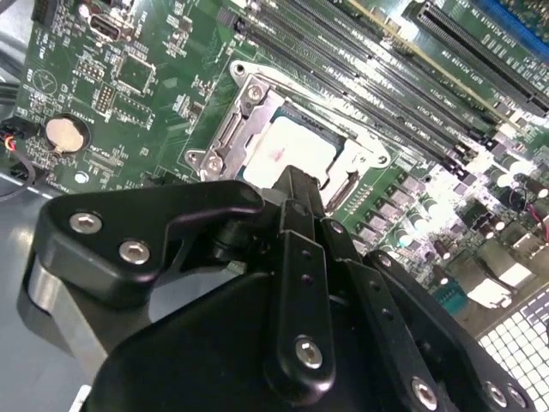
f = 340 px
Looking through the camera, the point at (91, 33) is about 0.167 m away.
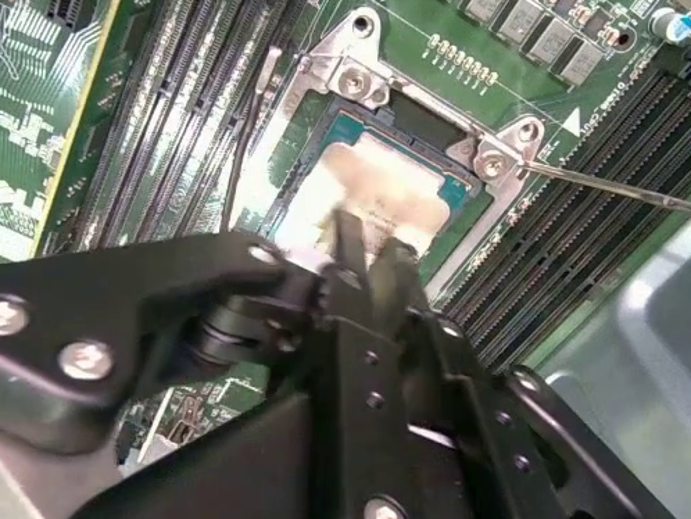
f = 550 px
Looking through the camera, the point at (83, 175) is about 0.153 m away.
